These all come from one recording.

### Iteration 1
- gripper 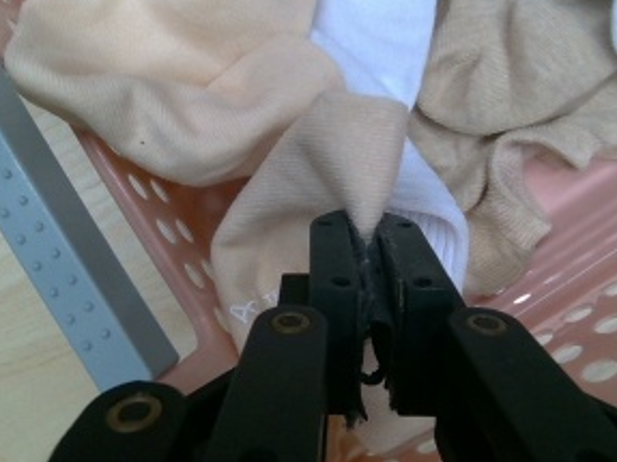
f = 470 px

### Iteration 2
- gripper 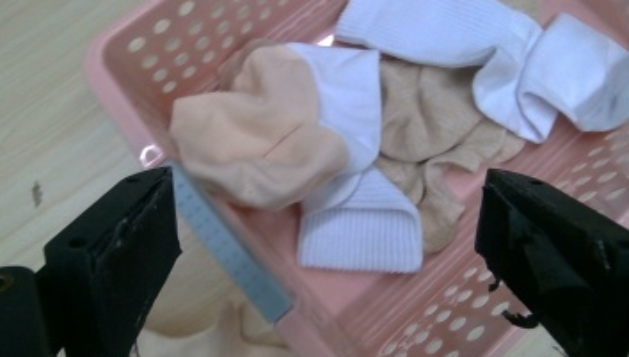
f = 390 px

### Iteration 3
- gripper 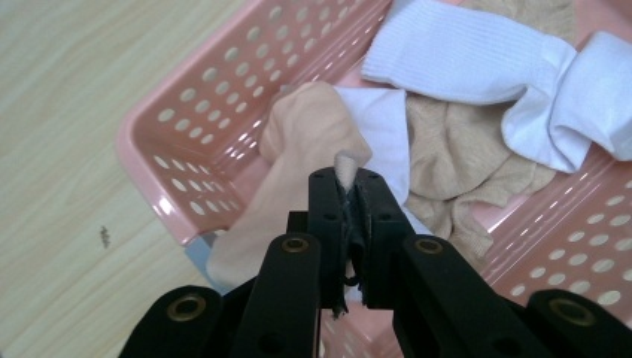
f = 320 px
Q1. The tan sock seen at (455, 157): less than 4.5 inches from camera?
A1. No

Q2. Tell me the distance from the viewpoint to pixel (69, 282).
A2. 9.2 inches

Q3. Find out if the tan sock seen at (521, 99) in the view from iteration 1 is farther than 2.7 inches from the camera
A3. Yes

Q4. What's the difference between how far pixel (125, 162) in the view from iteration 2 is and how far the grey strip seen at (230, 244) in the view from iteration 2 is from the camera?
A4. 3.4 inches

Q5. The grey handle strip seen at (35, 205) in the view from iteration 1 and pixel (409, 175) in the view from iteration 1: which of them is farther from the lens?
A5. Pixel (409, 175) in the view from iteration 1

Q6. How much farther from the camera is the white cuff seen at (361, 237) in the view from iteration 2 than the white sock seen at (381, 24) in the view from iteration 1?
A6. 3.0 inches

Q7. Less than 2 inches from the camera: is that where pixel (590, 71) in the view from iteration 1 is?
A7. No

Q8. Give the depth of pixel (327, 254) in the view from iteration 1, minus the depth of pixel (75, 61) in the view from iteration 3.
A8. -6.2 inches

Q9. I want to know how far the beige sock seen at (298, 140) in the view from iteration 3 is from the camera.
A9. 7.2 inches

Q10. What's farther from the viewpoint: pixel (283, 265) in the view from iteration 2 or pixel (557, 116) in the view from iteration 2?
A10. Pixel (557, 116) in the view from iteration 2

